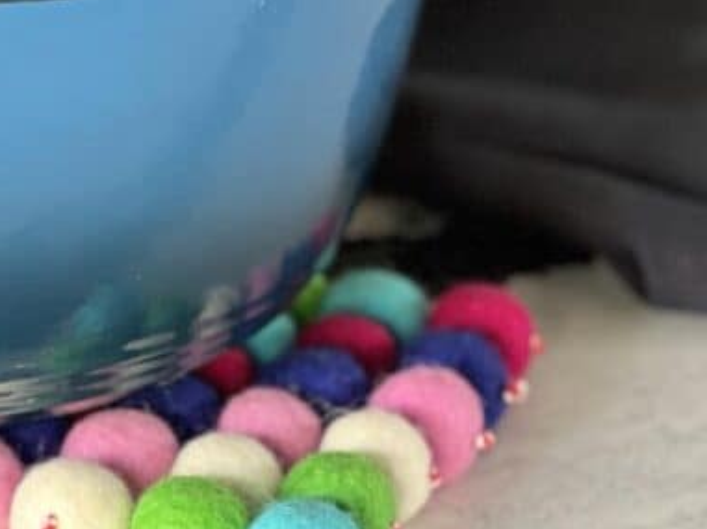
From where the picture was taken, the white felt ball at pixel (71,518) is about 82 centimeters away.
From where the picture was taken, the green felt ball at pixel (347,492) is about 83 centimeters away.
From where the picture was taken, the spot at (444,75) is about 99 centimeters away.
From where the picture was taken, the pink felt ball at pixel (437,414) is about 86 centimeters away.
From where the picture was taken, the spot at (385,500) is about 83 centimeters away.
